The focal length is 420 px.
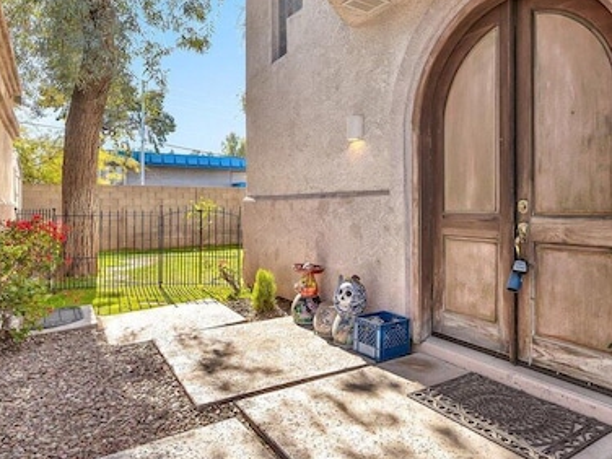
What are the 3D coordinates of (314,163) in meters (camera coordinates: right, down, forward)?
(0.17, -0.98, 6.13)

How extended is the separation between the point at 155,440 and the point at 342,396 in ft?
4.55

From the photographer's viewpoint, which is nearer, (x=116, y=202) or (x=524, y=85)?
(x=524, y=85)

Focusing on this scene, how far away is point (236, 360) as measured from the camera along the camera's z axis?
14.5 feet

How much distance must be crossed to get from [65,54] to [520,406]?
30.2 feet

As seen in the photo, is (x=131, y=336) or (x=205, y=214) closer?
(x=131, y=336)

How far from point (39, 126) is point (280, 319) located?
19.0 metres

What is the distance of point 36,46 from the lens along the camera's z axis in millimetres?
9152

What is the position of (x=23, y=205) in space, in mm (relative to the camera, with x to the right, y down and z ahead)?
(-9717, -896, 15955)

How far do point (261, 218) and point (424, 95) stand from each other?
424 centimetres

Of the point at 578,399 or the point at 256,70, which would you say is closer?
the point at 578,399

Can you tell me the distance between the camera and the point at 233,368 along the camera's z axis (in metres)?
4.22

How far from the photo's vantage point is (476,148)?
396 centimetres

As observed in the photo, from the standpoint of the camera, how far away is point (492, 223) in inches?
151

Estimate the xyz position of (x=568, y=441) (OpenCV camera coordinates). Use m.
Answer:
(1.74, 1.39, 2.65)

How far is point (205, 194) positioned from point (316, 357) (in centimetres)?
1424

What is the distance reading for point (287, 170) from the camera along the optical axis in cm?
693

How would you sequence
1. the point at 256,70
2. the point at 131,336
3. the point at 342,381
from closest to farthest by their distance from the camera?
the point at 342,381 → the point at 131,336 → the point at 256,70

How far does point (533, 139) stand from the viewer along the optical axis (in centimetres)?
341

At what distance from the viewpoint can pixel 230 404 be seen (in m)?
3.56

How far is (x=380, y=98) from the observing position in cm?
478

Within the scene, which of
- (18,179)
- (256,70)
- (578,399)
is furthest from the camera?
(18,179)

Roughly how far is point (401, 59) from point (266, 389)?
358 centimetres
